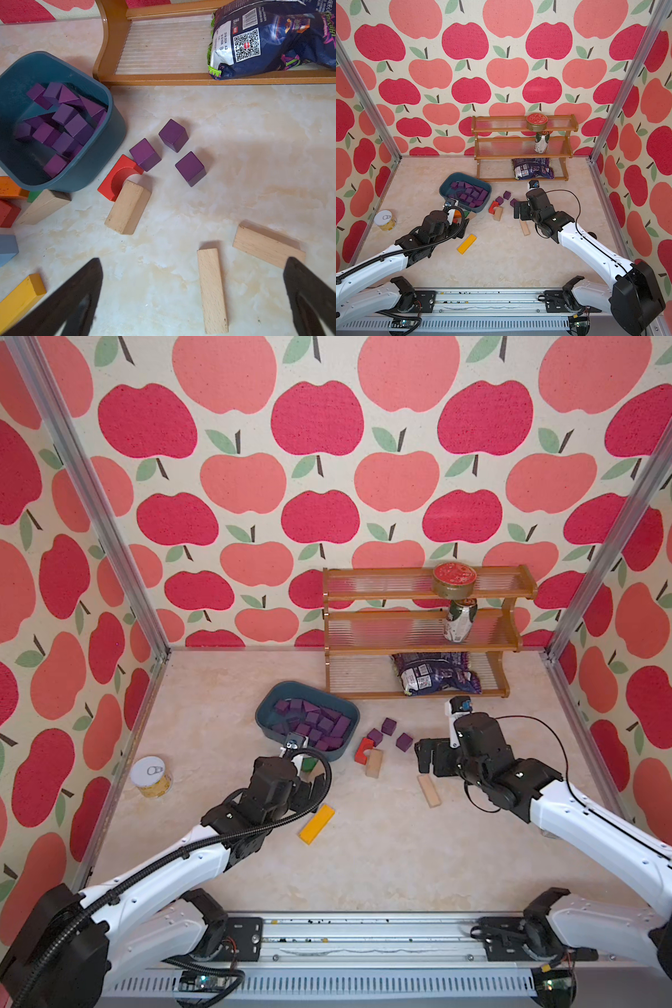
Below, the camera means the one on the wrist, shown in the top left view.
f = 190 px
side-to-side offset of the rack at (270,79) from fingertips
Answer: Right by 11.5 cm.
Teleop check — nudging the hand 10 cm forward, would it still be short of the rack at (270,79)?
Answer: Yes.
